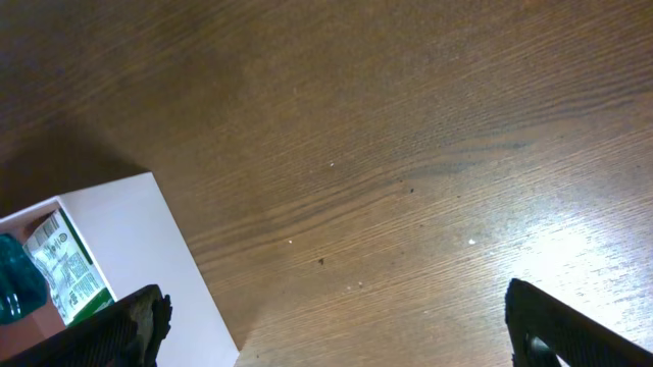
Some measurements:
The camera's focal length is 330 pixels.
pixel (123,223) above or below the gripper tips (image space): above
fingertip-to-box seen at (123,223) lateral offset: 0.142 meters left
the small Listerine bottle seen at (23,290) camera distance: 0.296 meters
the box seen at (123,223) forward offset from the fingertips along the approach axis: 0.127 meters
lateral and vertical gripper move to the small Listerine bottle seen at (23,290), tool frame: 0.272 meters left / 0.141 meters down
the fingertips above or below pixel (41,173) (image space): below
